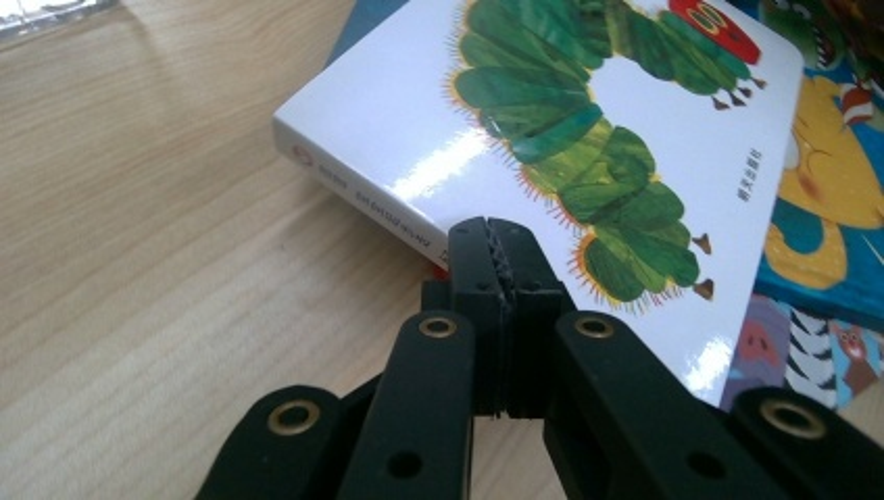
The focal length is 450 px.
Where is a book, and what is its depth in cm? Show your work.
Location: (586, 123)
Edges: (377, 29), (765, 227)
Span in pixels = √((765 − 377)² + (227 − 29)²) = 436 px
True span ≈ 12.9 cm
Depth = focal length × true span / span in pixels = 450 × 12.9 / 436 = 13.3 cm
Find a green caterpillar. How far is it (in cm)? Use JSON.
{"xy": [534, 46], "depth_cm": 15.1}
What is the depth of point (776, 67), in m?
0.182
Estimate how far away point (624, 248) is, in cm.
11.2
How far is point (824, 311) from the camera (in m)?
0.151
